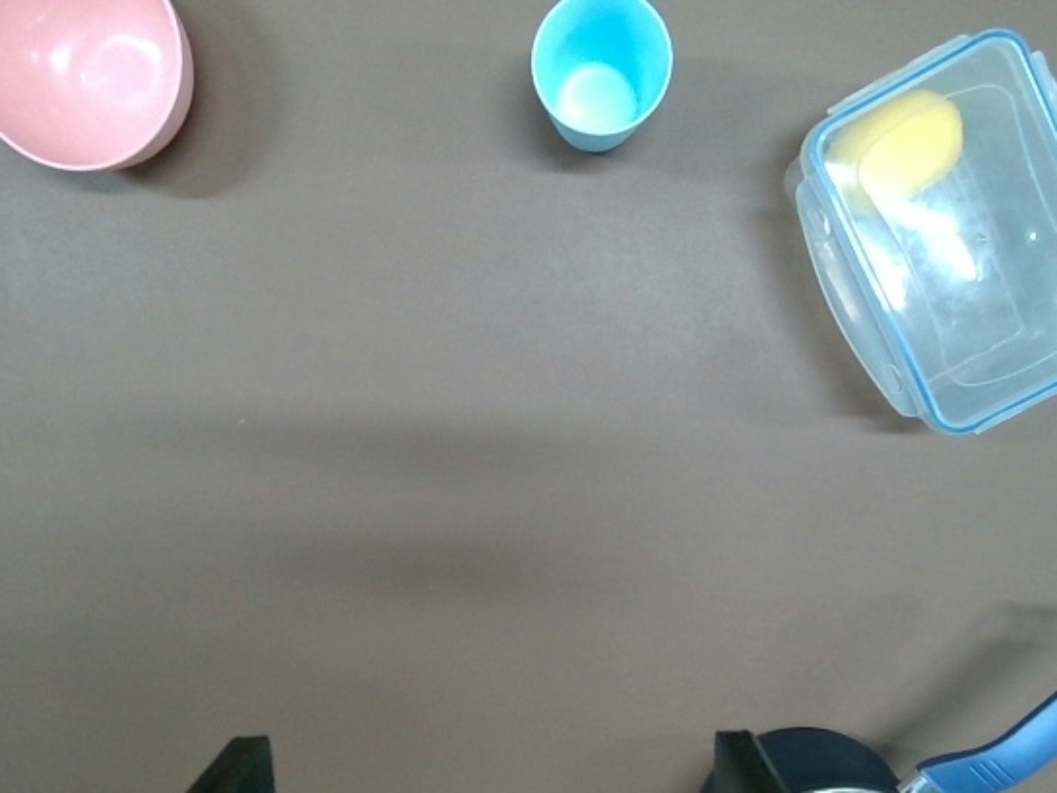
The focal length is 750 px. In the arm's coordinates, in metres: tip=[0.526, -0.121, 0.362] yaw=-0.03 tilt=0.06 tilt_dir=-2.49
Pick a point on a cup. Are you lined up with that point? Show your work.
Cup: pixel (604, 57)
Spot straight below the gripper: (550, 472)
Gap right in the picture: about 0.038 m
Gap up in the picture: about 0.268 m
Picture right, in the arm's axes = (cos(yaw), sin(yaw)) = (cos(-0.03), sin(-0.03)) = (1.000, -0.030)
Picture up, in the arm's axes = (-sin(yaw), cos(yaw)) = (0.030, 1.000)
Move = gap right * picture right + gap up * picture up = 0.038 * (1.000, -0.030) + 0.268 * (0.030, 1.000) = (0.046, 0.267) m
Target = tip + move = (0.526, -0.121) + (0.046, 0.267) = (0.572, 0.146) m
Length of the move = sqrt(0.046^2 + 0.267^2) = 0.271 m
Lined up (within 0.02 m)? 0.271 >= 0.02, so no
